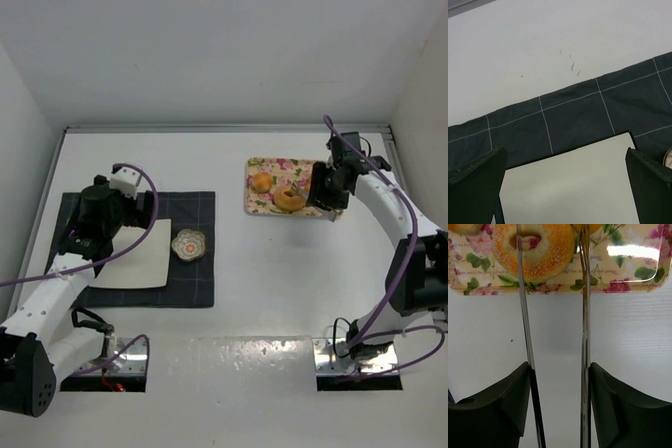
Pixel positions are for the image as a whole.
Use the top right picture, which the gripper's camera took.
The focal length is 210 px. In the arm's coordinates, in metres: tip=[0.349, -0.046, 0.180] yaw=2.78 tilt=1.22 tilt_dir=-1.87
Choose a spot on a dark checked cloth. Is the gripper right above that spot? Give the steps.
Dark checked cloth: pixel (573, 111)
Spot straight below the gripper: (589, 177)
Error right in the image: about -0.022 m
Error up in the image: about 0.106 m
Image right, in the arm's axes = (cos(yaw), sin(yaw)) = (cos(2.78), sin(2.78)) = (-0.935, 0.354)
Image up, in the arm's axes = (-sin(yaw), cos(yaw)) = (-0.354, -0.935)
Move = error right * image right + error up * image up = -0.022 * (-0.935, 0.354) + 0.106 * (-0.354, -0.935) = (-0.017, -0.107) m
Target = tip + move = (0.349, -0.046) + (-0.017, -0.107) = (0.332, -0.153) m
Distance to move = sqrt((-0.017)^2 + (-0.107)^2) = 0.108 m
Lined up (within 0.02 m)? 0.108 >= 0.02, so no
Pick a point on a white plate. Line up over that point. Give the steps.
White plate: pixel (573, 201)
Spot straight below the gripper: (589, 177)
Error right in the image: about -0.024 m
Error up in the image: about -0.032 m
Image right, in the arm's axes = (cos(yaw), sin(yaw)) = (cos(2.78), sin(2.78)) = (-0.935, 0.354)
Image up, in the arm's axes = (-sin(yaw), cos(yaw)) = (-0.354, -0.935)
Move = error right * image right + error up * image up = -0.024 * (-0.935, 0.354) + (-0.032) * (-0.354, -0.935) = (0.034, 0.021) m
Target = tip + move = (0.349, -0.046) + (0.034, 0.021) = (0.383, -0.025) m
Distance to move = sqrt(0.034^2 + 0.021^2) = 0.040 m
Lined up before moving (within 0.02 m)? 0.040 >= 0.02, so no
